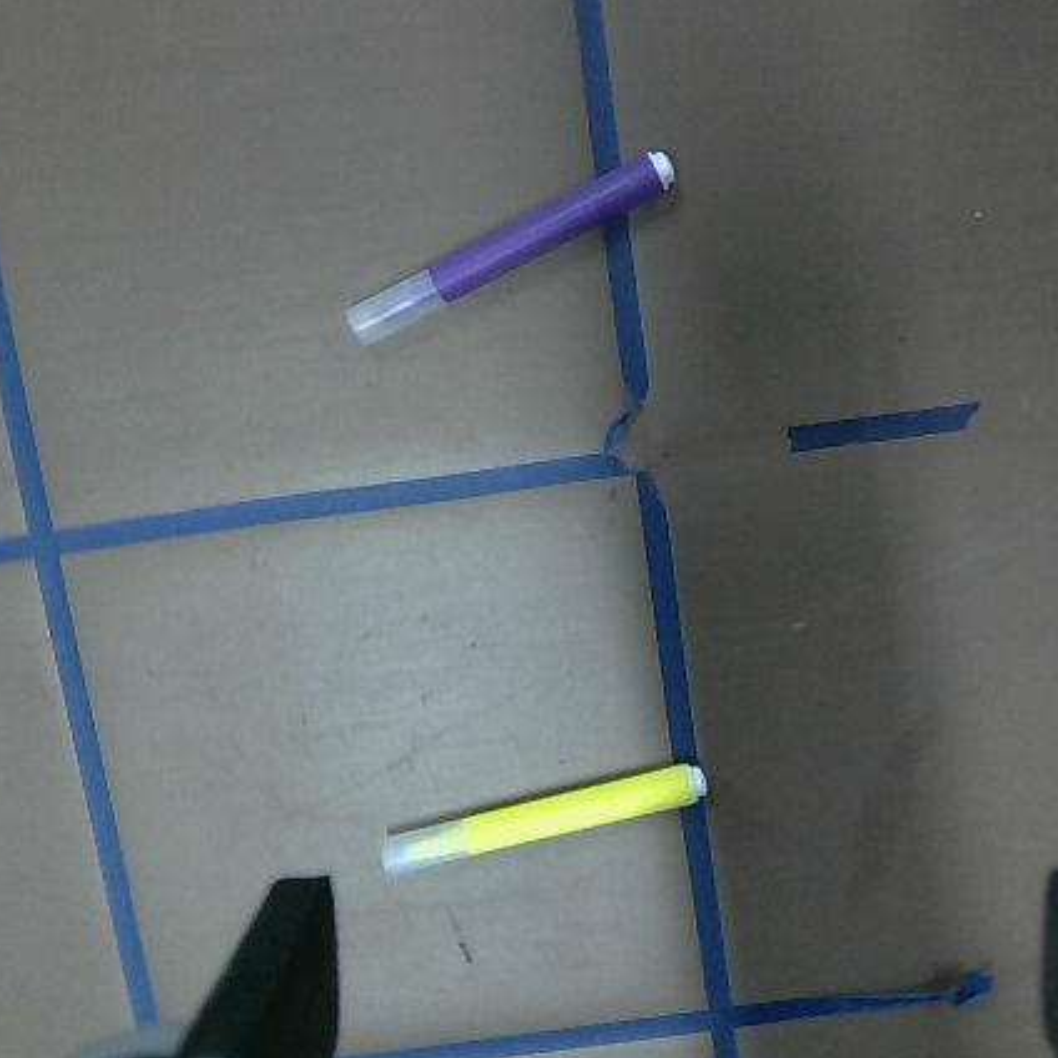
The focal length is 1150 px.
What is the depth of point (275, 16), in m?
0.425
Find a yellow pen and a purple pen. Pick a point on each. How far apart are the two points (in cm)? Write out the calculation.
Yellow pen: at (545, 817), depth ≈ 46.3 cm
Purple pen: at (515, 245), depth ≈ 42.8 cm
Offset across the image ≈ 22.3 cm
Depth offset = 46.3 - 42.8 = 3.5 cm
Straight-line distance = √(offset across the image² + depth offset²) = √(22.3² + 3.5²) = 22.6 cm
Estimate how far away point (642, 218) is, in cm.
43.5
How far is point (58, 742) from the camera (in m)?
0.464
